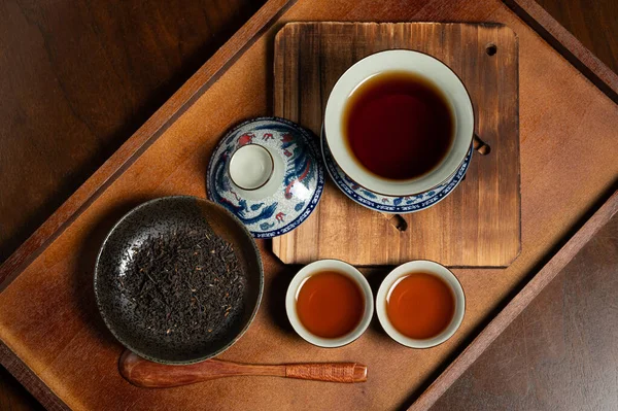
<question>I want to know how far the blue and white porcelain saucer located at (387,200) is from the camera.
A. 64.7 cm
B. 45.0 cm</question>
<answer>A</answer>
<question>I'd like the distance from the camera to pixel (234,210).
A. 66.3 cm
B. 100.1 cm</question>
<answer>A</answer>
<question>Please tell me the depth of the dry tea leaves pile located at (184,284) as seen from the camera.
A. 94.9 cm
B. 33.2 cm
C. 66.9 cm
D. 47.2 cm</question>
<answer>C</answer>
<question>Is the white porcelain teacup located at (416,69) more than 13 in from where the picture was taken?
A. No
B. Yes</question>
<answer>B</answer>
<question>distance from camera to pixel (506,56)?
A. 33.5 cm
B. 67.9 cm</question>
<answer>B</answer>
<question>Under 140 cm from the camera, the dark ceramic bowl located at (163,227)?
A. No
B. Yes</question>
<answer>B</answer>
